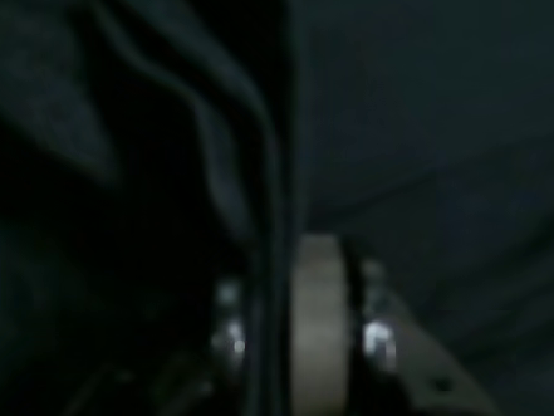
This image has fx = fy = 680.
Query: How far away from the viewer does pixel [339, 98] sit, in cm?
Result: around 17.9 cm
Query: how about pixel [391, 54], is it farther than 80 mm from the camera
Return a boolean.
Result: true
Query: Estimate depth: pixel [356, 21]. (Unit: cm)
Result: around 18.1 cm
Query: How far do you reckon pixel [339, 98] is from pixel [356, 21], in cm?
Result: around 2.0 cm
